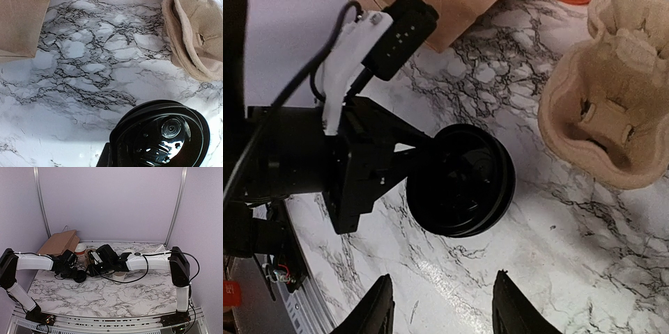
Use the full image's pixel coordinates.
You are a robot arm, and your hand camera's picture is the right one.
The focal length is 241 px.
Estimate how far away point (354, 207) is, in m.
0.130
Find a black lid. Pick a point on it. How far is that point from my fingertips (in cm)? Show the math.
Where the fingertips would meet: pixel (442, 286), depth ~ 9.4 cm
Black lid: pixel (459, 179), depth ~ 19.4 cm
Ahead = object depth - fingertip depth = 19.4 - 9.4 = 10.0 cm
Right of the fingertips ~ 1.5 cm
Down from the fingertips ~ -4.0 cm
Distance = sqrt(ahead**2 + right**2 + down**2) = sqrt(10.0**2 + 1.5**2 + (-4.0)**2) = 10.9 cm
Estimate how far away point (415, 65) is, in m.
0.322
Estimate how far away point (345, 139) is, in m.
0.115
